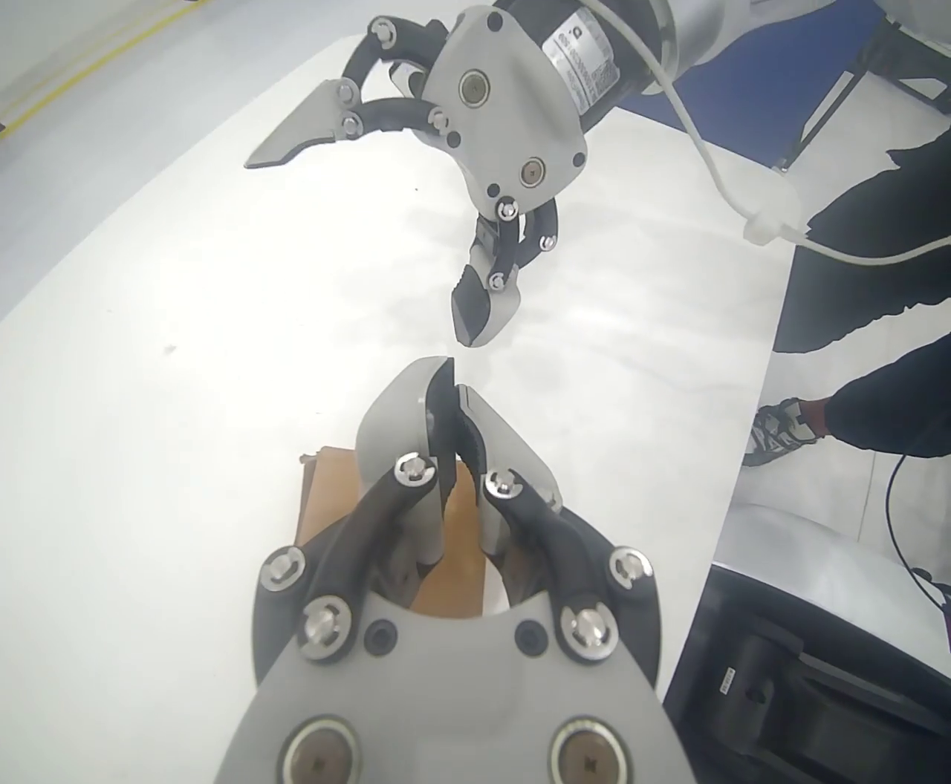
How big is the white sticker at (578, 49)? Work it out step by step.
Actual size ≈ 2.8 cm
Opposite edges: (563, 23), (603, 94)
Apparent size = √((603 - 563)² + (94 - 23)²) = 81 px
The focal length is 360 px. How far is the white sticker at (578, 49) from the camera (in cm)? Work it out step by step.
Depth = focal length × actual size / apparent size = 360 × 2.8 / 81 = 12.4 cm
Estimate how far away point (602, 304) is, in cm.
28.8
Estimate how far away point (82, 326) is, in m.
0.281
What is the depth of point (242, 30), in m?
1.833
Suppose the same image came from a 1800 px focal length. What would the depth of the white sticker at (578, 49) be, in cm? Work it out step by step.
Depth = focal length × actual size / apparent size = 1800 × 2.8 / 81 = 62.2 cm
